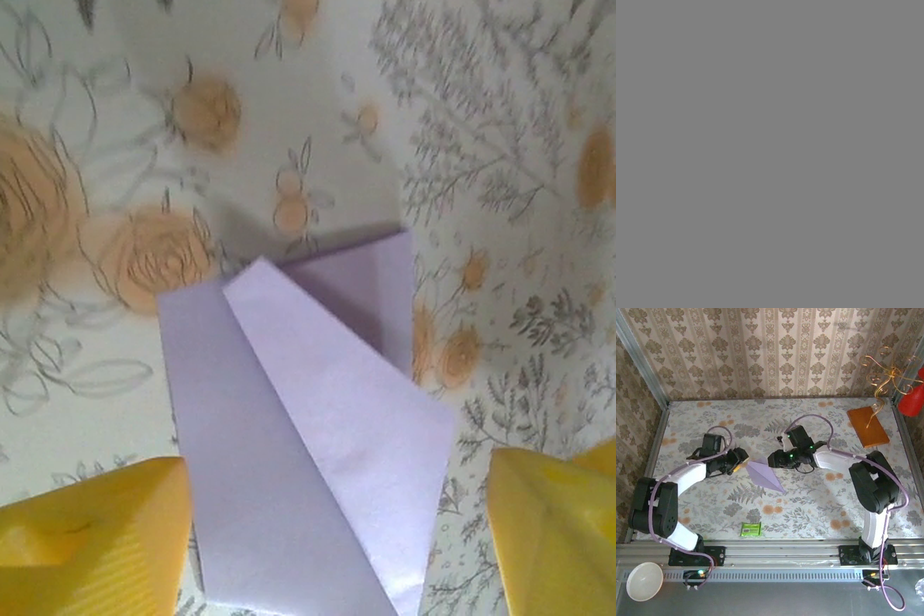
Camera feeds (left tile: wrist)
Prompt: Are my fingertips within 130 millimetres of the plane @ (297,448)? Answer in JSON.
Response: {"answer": true}

